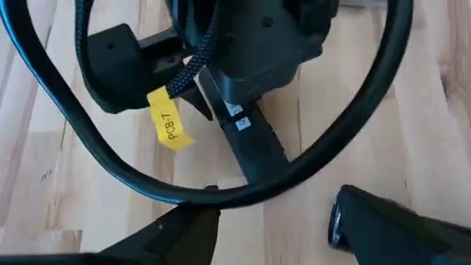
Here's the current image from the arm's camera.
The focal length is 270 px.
How far must I translate sideways so my jaws align with the small battery seen at (334, 226)? Roughly is fine. -> Right: 5cm
fingertips to the small battery seen at (334, 226), forward component along the tool axis only? Roughly is fine. -> Around 9cm
For the gripper to line up with the small battery seen at (334, 226), what vertical move in the end effector's frame is needed? Roughly is fine. -> Down: 8cm
